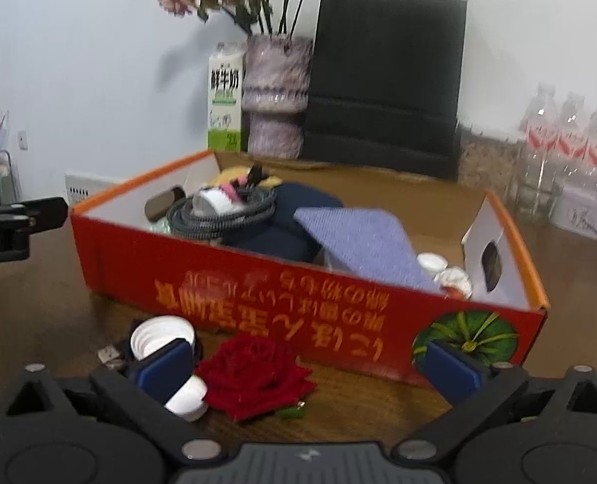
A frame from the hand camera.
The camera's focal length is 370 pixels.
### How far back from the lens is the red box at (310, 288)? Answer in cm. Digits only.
19.6

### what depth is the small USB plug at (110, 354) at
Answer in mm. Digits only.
210

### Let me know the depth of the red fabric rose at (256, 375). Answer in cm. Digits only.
17.9

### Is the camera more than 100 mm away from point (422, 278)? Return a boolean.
True

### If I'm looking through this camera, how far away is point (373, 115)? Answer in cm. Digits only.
57.6

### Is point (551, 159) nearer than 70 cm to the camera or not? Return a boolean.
True

